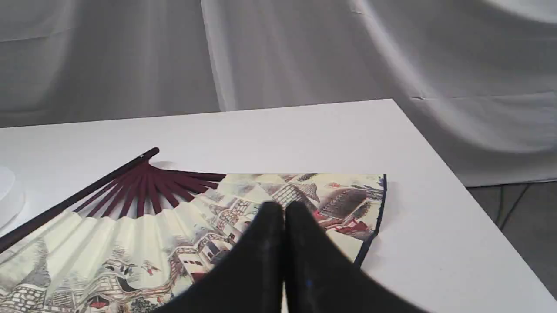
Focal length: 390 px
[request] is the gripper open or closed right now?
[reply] it looks closed, with the fingers together.
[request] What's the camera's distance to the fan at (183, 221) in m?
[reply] ~0.43m
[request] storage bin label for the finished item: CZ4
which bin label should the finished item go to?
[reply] bin CZ4
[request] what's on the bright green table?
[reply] the table is white, not green
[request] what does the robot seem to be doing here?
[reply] it seems to be handling a folding fan, maybe opening or closing it.
